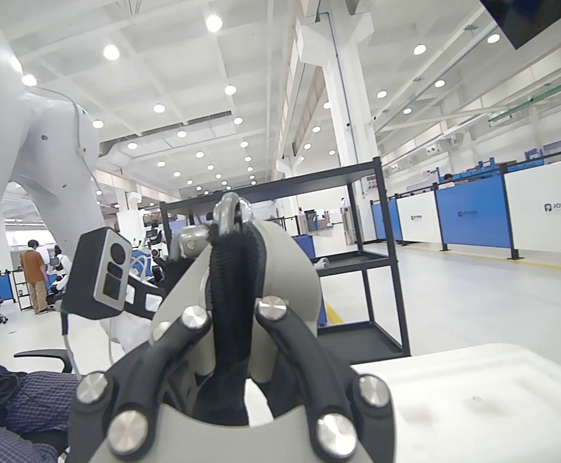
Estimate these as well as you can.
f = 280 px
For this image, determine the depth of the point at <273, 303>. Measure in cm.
Close to 9.1 cm.

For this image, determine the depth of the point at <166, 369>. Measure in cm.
7.0 cm from the camera.

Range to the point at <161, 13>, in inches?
Depth: 139.1 in.

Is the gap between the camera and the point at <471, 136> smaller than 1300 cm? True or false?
True.

